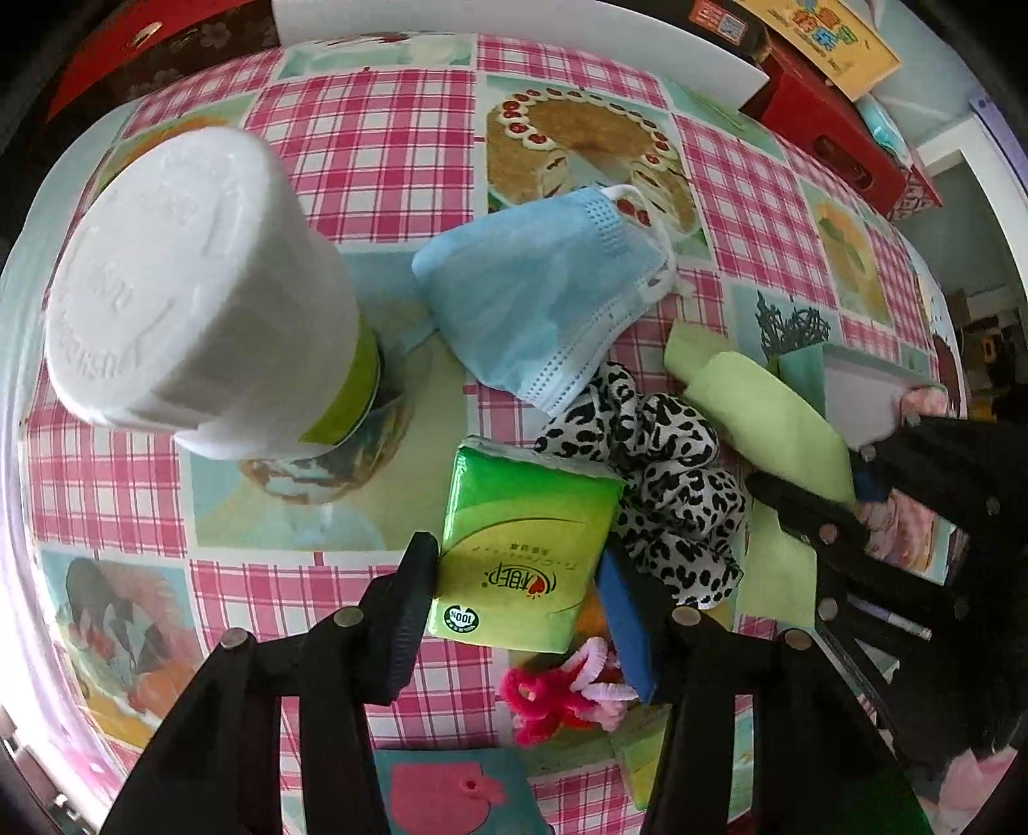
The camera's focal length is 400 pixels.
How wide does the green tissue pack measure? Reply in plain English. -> It's about 4.4 cm across.
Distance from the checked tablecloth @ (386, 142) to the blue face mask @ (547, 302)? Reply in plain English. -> roughly 11.5 cm
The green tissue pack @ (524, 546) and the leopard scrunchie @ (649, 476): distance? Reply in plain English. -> Around 5.3 cm, point to point.
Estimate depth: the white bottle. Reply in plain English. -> Somewhere near 3.4 cm.
